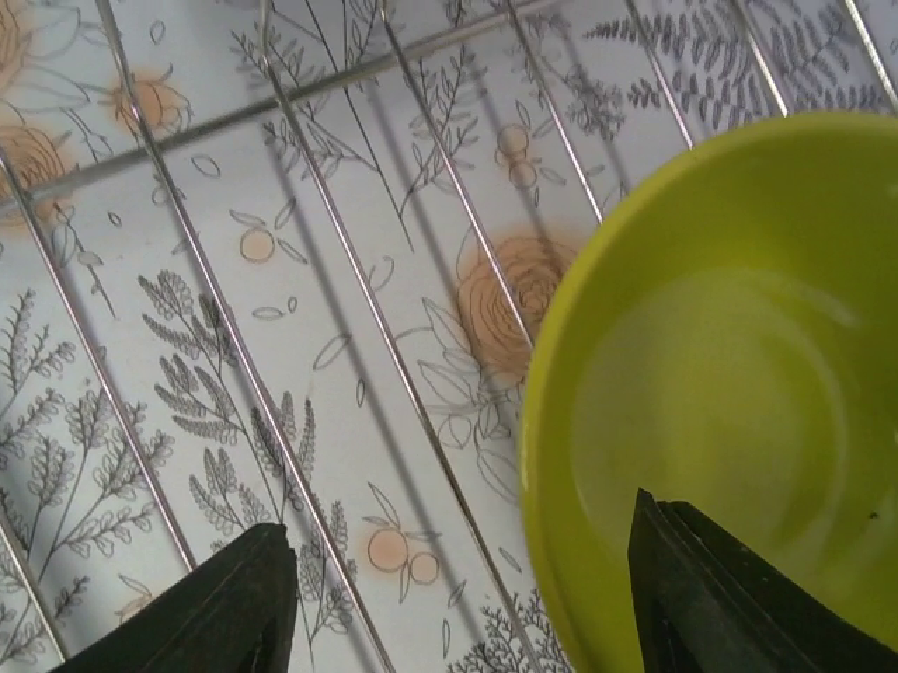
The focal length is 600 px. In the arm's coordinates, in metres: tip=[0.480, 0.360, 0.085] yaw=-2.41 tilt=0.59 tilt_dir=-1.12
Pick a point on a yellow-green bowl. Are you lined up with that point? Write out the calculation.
Yellow-green bowl: pixel (786, 368)
Spot straight below the gripper: (418, 496)
Offset right in the image ≈ 0.086 m
Offset up in the image ≈ 0.033 m
Image right, in the arm's axes = (cos(yaw), sin(yaw)) = (cos(-2.41), sin(-2.41)) = (-0.744, -0.668)
Image up, in the arm's axes = (-sin(yaw), cos(yaw)) = (0.668, -0.744)
Move = offset right × image right + offset up × image up = 0.086 × (-0.744, -0.668) + 0.033 × (0.668, -0.744) = (-0.042, -0.082) m
Goal = tip + move = (0.480, 0.360) + (-0.042, -0.082) = (0.438, 0.278) m
Length of the move = √((-0.042)² + (-0.082)²) = 0.092 m
Lined up (within 0.02 m)? 0.092 ≥ 0.02, so no
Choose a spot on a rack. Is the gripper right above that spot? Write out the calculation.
Rack: pixel (382, 62)
Spot straight below the gripper: (418, 496)
Offset right in the image ≈ -0.011 m
Offset up in the image ≈ 0.121 m
Image right, in the arm's axes = (cos(yaw), sin(yaw)) = (cos(-2.41), sin(-2.41)) = (-0.744, -0.668)
Image up, in the arm's axes = (-sin(yaw), cos(yaw)) = (0.668, -0.744)
Move = offset right × image right + offset up × image up = -0.011 × (-0.744, -0.668) + 0.121 × (0.668, -0.744) = (0.089, -0.083) m
Goal = tip + move = (0.480, 0.360) + (0.089, -0.083) = (0.569, 0.277) m
Length of the move = √(0.089² + (-0.083)²) = 0.122 m
Lined up (within 0.02 m)? 0.122 ≥ 0.02, so no
